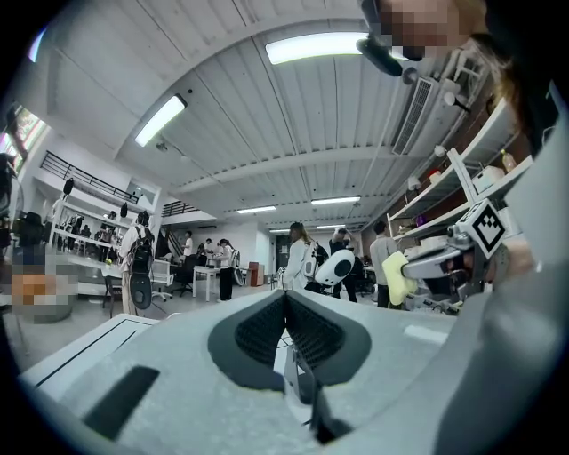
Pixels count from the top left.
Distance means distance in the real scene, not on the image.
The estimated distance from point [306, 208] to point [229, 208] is 2.75 m.
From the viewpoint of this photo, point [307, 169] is 2.74 m away.
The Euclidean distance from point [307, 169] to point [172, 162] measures 2.95 m.
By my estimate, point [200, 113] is 1.39 m from the camera.
